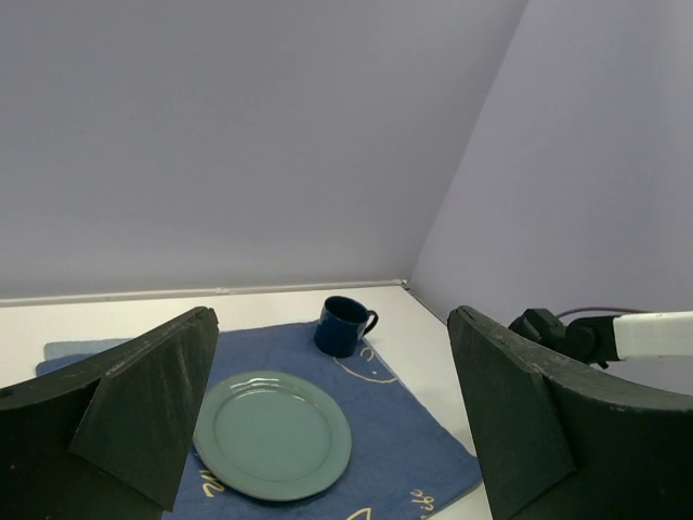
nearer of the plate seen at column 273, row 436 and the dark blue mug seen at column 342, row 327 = The plate.
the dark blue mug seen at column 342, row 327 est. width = 8.5 cm.
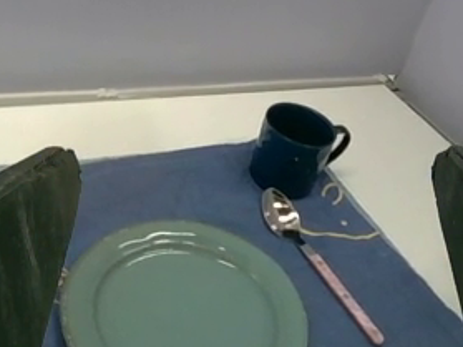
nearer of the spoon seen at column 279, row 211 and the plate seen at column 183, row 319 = The plate.
